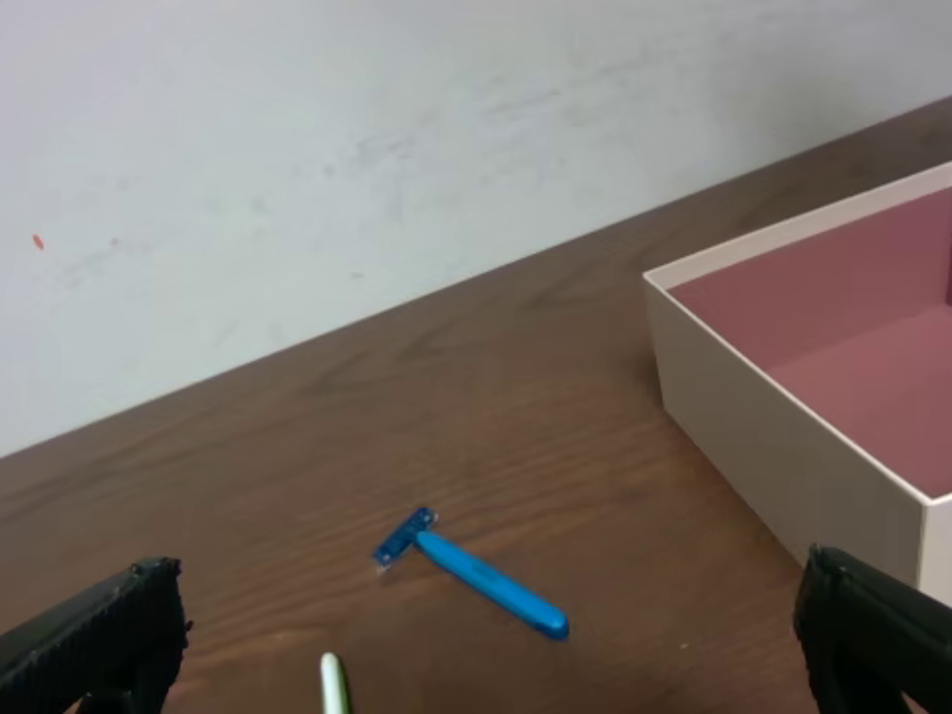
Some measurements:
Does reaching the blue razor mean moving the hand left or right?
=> right
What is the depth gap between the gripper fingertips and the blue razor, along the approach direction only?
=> ~149 mm
